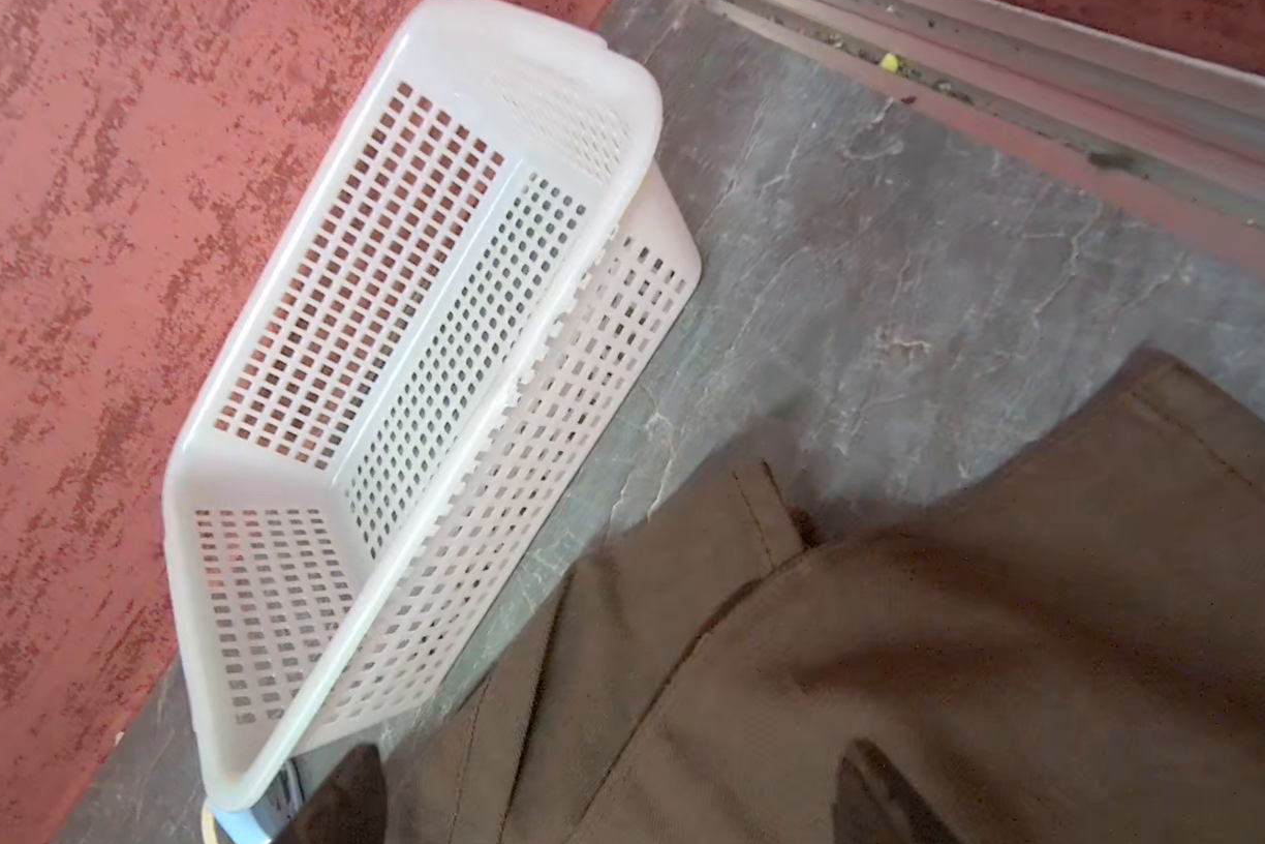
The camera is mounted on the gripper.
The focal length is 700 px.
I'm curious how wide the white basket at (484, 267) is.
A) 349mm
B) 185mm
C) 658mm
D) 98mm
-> A
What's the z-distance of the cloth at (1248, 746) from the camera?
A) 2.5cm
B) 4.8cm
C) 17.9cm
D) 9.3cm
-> C
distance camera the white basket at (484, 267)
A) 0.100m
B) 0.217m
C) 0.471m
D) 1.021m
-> C
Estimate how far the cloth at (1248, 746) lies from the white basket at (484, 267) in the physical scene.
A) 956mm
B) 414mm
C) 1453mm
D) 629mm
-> B
